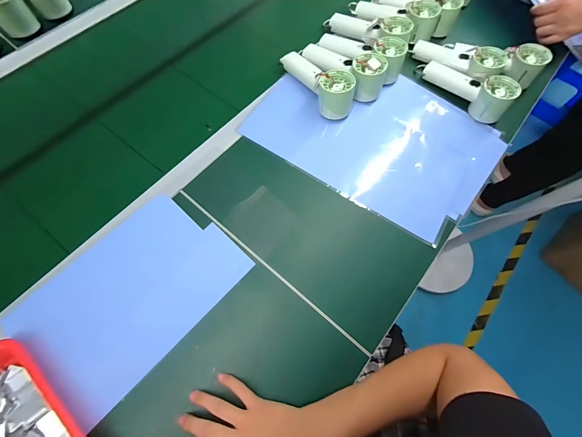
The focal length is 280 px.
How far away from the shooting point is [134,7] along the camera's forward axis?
0.642 metres

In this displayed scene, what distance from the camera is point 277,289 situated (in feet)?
1.377

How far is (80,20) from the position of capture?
0.596 m

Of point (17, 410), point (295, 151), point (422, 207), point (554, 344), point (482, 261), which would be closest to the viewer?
point (17, 410)

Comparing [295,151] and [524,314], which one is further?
[524,314]

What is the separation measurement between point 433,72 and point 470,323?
3.235 feet

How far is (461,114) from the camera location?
0.569 metres

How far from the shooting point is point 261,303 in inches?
16.29

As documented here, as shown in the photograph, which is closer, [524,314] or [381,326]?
[381,326]

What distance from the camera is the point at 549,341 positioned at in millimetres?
1325

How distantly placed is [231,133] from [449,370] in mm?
484

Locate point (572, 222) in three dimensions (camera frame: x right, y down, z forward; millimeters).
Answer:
(1228, 18, 1206)

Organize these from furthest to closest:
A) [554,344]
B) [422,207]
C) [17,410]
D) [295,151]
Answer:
[554,344] → [295,151] → [422,207] → [17,410]

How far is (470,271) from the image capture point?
111.6cm

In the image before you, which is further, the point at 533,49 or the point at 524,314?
the point at 524,314

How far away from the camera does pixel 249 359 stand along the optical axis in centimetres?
38.9

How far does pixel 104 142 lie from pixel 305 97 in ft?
1.316

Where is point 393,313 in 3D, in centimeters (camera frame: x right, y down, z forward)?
(15.6, 14.5, 42.2)

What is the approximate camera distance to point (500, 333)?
58.98 inches

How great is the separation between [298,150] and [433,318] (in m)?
0.894

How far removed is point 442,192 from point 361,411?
0.391 metres

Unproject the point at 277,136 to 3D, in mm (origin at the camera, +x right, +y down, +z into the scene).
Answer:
(-28, -162, 550)

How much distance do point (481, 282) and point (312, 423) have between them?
108.7 centimetres
